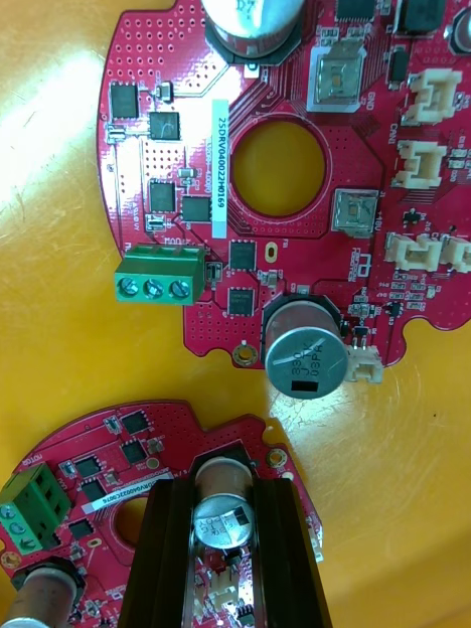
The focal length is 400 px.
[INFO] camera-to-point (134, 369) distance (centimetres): 10.2
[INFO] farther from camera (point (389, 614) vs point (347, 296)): point (389, 614)
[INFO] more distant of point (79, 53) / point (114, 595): point (114, 595)
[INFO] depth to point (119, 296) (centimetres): 7.5
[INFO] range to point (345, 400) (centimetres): 11.1
